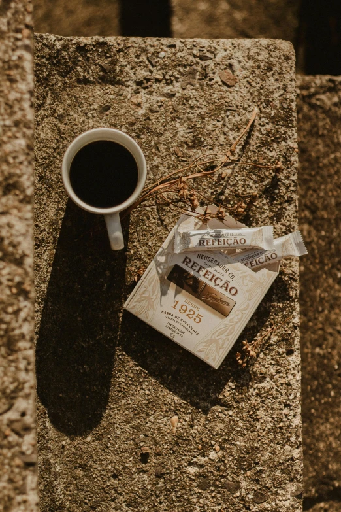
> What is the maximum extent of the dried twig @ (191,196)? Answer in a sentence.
It's 17.3cm long.
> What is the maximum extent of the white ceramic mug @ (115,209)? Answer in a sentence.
It's 11.7cm long.
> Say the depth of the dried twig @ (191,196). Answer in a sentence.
Its depth is about 61.8cm.
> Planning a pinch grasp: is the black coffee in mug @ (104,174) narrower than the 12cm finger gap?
Yep.
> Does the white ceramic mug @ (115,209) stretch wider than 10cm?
Nope.
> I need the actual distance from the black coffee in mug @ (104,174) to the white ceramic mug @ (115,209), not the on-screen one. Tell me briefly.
About 4.6cm.
